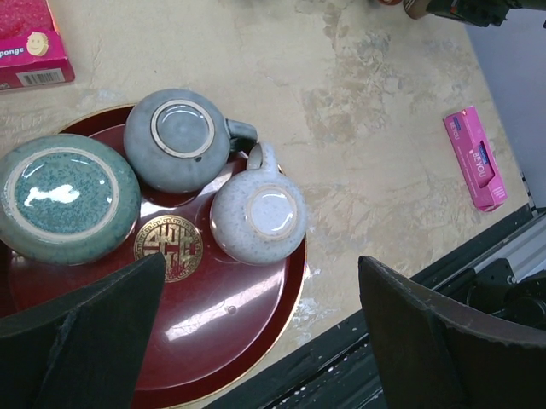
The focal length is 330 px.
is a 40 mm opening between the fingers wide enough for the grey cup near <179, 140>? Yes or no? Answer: no
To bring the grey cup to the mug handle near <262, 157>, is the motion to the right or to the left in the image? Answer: right
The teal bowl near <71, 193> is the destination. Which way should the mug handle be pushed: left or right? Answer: left
